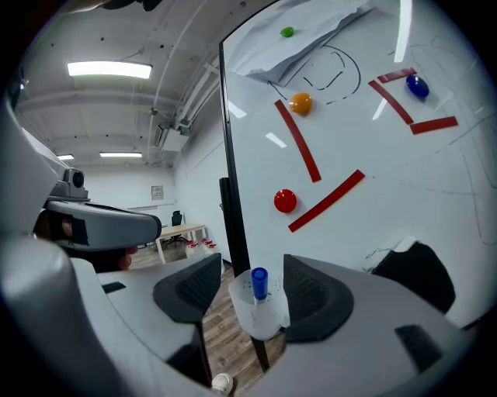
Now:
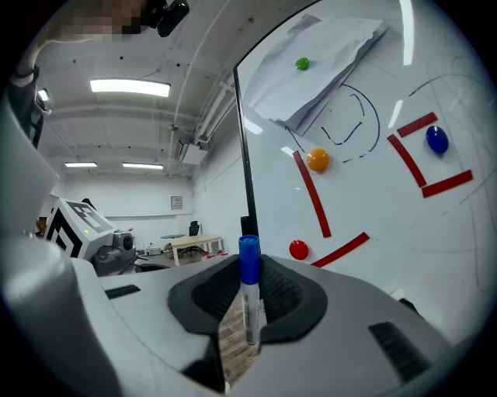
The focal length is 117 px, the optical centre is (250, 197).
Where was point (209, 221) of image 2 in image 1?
[191, 210]
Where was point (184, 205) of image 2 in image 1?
[165, 194]
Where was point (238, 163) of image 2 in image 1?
[220, 147]
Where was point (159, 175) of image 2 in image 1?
[138, 164]
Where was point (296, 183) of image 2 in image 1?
[279, 130]
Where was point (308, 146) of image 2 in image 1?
[291, 94]
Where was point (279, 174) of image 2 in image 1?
[260, 125]
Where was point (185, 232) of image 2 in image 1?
[167, 222]
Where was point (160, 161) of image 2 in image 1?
[139, 149]
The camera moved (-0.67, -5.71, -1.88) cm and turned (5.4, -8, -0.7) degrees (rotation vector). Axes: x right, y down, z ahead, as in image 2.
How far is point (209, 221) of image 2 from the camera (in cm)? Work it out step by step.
Same point in image 1: (191, 210)
Lens distortion: small
Corrected for the turn = (191, 210) rotated by (-5.4, 8, 0.7) degrees = (209, 220)
Parallax in y = 220 - 221 = -1 px, too small to triangulate
Estimated depth: about 317.6 cm
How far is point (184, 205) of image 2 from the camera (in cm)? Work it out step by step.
Same point in image 1: (165, 194)
Lens distortion: too large to triangulate
Estimated depth: about 439.2 cm
